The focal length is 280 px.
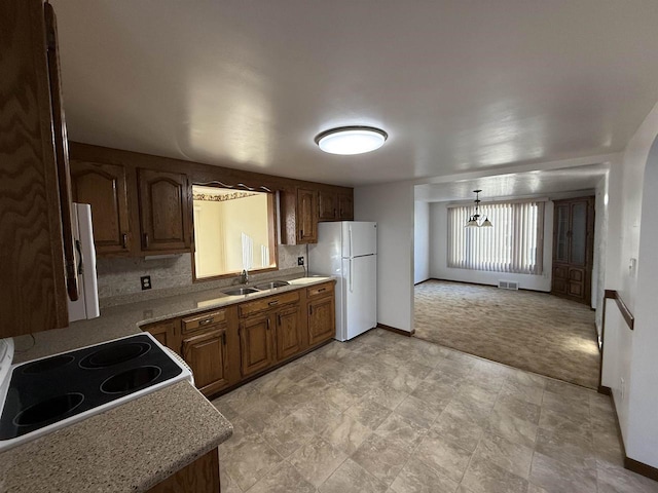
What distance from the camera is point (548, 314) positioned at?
4.80m

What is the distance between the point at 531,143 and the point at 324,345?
10.0ft

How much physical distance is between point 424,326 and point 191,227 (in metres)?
3.56

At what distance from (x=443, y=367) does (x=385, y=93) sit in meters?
2.89

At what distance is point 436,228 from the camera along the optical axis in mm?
7754

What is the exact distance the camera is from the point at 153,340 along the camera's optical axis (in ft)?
5.54

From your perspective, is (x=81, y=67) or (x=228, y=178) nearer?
(x=81, y=67)

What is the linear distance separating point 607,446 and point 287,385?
8.23 ft

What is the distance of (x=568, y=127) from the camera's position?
1849 mm

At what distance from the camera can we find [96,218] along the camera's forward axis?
2090 mm

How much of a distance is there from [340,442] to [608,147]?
3204 millimetres

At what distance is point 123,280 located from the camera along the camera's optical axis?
2.45 meters

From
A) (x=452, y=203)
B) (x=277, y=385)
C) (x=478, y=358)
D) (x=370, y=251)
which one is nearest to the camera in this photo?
(x=277, y=385)

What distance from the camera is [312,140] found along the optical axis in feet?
6.67

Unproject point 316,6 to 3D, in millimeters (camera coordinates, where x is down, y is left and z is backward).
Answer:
(-706, 38, -820)

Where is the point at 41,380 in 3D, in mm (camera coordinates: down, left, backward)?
(603, 1291, -1252)

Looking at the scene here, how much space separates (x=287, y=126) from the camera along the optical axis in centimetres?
177

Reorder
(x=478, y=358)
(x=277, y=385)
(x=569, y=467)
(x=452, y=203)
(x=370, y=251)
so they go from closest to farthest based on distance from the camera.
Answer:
(x=569, y=467) < (x=277, y=385) < (x=478, y=358) < (x=370, y=251) < (x=452, y=203)

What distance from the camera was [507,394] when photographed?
258 centimetres

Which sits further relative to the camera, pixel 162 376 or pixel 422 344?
pixel 422 344

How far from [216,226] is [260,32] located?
443cm

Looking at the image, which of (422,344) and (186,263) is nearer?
(186,263)

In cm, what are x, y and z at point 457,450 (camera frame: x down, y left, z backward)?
(143, -90, -196)
